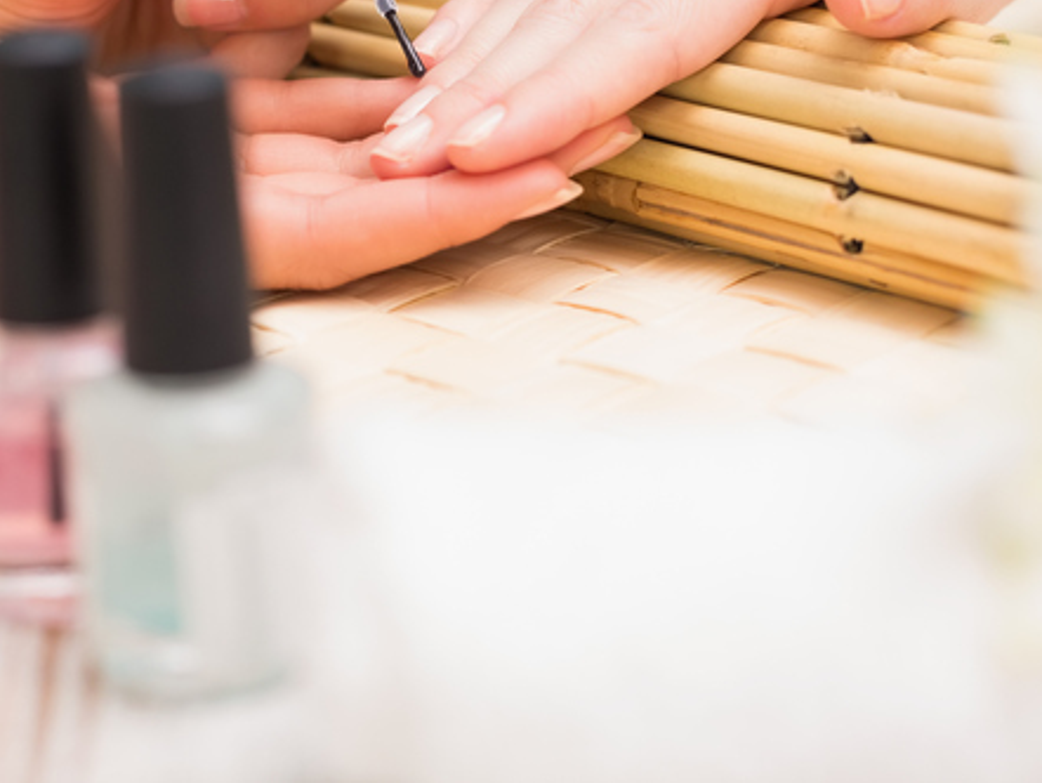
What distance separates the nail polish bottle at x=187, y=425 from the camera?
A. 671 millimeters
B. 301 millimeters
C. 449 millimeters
B. 301 millimeters
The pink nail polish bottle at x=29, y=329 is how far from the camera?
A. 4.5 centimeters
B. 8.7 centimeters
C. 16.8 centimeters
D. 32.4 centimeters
D. 32.4 centimeters
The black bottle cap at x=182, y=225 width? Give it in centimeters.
1.4 centimeters.
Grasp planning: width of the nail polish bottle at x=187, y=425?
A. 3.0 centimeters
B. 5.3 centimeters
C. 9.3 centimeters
A. 3.0 centimeters
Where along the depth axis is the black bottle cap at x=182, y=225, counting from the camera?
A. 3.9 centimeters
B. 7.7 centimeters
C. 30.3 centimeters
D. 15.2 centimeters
C. 30.3 centimeters
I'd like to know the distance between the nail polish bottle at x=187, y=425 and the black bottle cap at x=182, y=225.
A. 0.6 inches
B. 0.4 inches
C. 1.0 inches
C. 1.0 inches
